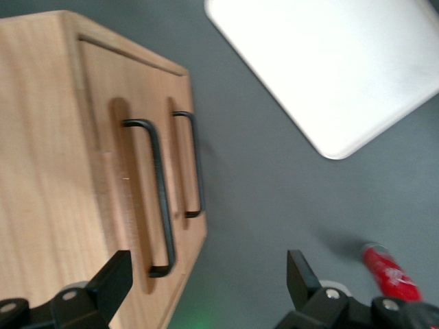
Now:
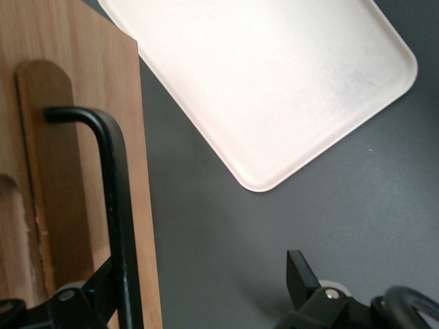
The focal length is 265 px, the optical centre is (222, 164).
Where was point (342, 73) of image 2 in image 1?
[403, 66]
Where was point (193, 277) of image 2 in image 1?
[278, 228]
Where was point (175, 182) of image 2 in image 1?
[267, 154]
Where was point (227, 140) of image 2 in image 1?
[310, 121]
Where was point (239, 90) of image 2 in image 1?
[321, 81]
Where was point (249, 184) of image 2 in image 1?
[326, 153]
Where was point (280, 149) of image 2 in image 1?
[352, 126]
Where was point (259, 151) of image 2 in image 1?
[335, 128]
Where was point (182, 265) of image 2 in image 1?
[270, 219]
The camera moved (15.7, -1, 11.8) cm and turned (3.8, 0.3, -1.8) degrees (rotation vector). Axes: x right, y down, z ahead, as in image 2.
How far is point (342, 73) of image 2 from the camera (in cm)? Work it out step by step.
Same point in image 1: (403, 66)
Lens distortion: small
Without the rotation = (403, 66) rotated by (-3.8, -0.3, 1.8) degrees = (400, 91)
Disparity in x = 400 - 342 = 58 px
Pixels from centre = 400 - 222 = 178 px
Depth = (focal length · move right - pixels from centre · move ahead) / disparity = (265 · 15.7 - 178 · 11.8) / 58 = (4160.5 - 2100.4) / 58 = 2060.1 / 58 = 35.5 cm
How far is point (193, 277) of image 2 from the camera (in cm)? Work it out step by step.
Same point in image 1: (278, 228)
Lens distortion: small
Without the rotation = (278, 228) rotated by (-3.8, -0.3, 1.8) degrees = (275, 249)
Disparity in x = 275 - 193 = 82 px
Pixels from centre = 275 - 222 = 53 px
Depth = (focal length · move right - pixels from centre · move ahead) / disparity = (265 · 15.7 - 53 · 11.8) / 82 = (4160.5 - 625.4) / 82 = 3535.1 / 82 = 43.1 cm
